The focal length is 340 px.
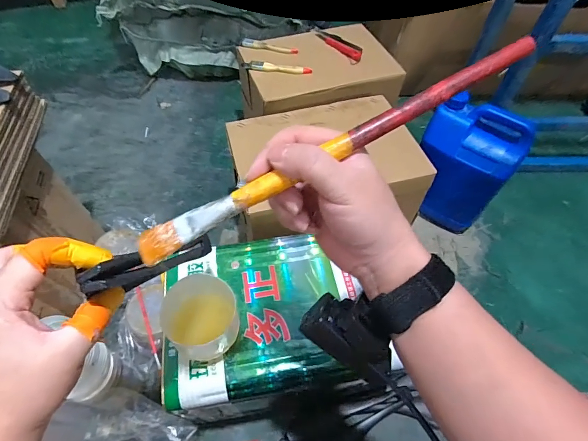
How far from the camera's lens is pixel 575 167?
935 mm

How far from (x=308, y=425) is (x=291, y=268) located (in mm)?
296

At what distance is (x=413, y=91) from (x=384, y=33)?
0.612ft

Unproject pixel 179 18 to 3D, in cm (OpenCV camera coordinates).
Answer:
(-37.5, -65.7, 109.4)

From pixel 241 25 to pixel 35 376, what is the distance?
1.116m

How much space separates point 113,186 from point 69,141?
0.337 m

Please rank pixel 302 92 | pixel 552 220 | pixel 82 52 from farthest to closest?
pixel 82 52 → pixel 552 220 → pixel 302 92

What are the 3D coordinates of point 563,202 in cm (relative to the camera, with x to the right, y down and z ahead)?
(72.6, -4.9, 95.0)

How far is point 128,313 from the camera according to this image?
2.054ft

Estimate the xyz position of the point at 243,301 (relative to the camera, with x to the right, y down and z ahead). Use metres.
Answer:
(-0.075, 0.119, 0.496)

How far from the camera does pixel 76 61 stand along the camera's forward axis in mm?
1247

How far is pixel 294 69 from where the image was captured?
31.11 inches

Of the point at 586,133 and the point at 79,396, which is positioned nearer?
the point at 79,396

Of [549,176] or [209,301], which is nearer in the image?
[209,301]

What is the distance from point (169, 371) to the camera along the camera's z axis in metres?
0.444

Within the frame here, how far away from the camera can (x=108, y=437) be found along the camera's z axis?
53.7cm

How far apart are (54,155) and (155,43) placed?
0.492m

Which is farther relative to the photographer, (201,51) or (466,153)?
(201,51)

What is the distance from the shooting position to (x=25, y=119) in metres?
0.526

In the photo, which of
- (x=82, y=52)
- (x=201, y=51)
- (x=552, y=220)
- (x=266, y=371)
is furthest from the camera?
(x=82, y=52)

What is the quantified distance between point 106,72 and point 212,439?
47.98 inches

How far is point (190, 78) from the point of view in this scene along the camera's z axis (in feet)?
3.999

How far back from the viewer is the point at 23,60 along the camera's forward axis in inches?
49.52
